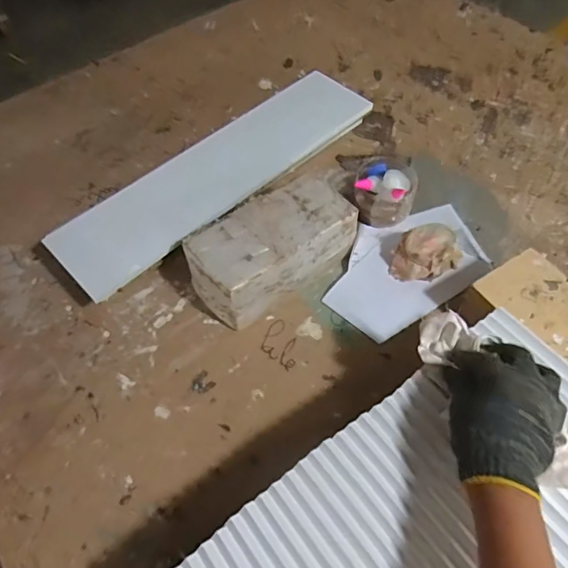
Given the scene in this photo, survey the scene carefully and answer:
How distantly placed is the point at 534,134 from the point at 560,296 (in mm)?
375

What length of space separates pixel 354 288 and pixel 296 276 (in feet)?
0.310

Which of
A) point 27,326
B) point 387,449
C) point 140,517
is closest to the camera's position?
point 387,449

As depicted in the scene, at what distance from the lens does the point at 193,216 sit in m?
0.802

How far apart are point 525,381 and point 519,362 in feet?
0.073

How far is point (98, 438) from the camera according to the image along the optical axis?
576 mm

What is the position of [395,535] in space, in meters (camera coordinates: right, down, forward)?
(0.098, 0.221, 0.424)

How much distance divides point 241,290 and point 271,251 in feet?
0.209

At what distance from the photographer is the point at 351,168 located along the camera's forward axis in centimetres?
83.2

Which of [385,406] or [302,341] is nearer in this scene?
[385,406]

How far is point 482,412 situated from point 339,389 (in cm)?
22.2

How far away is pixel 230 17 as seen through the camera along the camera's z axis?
1.042 metres

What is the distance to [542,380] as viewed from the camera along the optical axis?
438 mm

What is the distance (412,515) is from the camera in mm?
433

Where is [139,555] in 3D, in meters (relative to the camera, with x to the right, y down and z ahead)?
(-0.152, 0.284, 0.504)

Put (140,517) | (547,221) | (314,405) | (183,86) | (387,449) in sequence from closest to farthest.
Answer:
(387,449)
(140,517)
(314,405)
(547,221)
(183,86)

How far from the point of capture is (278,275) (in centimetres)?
62.3

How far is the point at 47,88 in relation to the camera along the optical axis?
930 millimetres

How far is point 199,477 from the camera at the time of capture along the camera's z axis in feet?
1.796

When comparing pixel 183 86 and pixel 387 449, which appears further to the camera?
pixel 183 86

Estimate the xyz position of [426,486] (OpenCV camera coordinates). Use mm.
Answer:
(132, 188, 447)

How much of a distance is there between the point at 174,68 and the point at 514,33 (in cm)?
69.6

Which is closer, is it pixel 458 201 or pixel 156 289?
pixel 156 289
